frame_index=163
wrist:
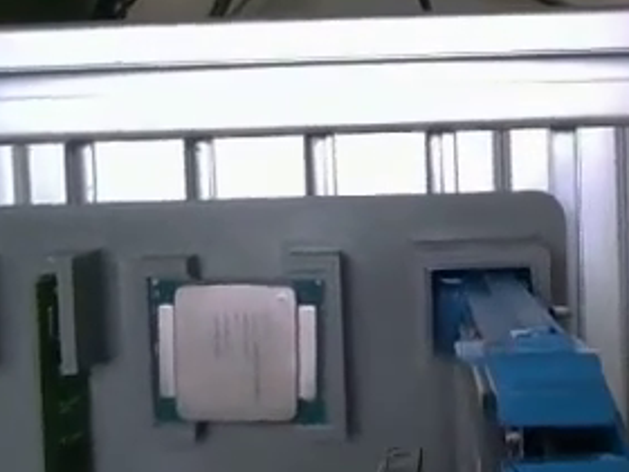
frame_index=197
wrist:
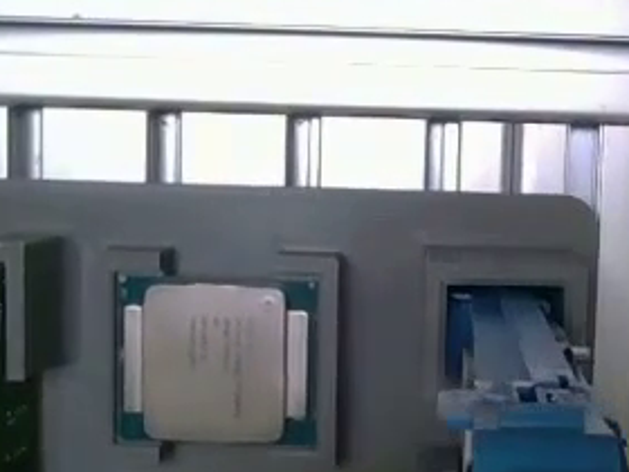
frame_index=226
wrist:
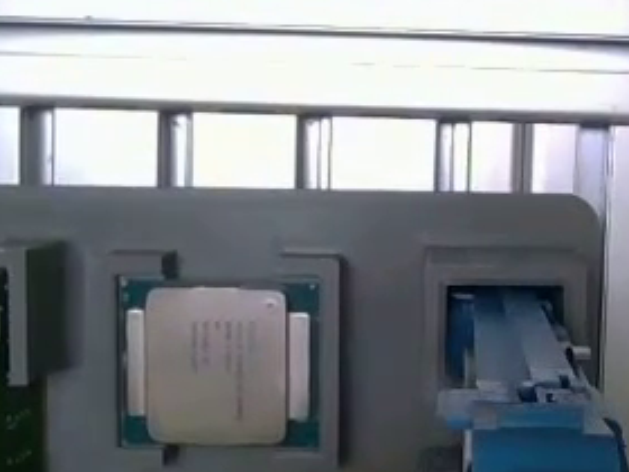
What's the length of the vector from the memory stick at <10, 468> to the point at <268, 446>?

6.8 centimeters

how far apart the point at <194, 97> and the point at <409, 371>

9.7 centimeters

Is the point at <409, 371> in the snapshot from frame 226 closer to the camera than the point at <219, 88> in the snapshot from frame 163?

yep

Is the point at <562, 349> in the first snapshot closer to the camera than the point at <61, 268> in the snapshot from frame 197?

yep

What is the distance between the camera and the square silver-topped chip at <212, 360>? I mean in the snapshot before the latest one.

24.1 centimeters

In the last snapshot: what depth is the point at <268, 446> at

24.7 centimeters

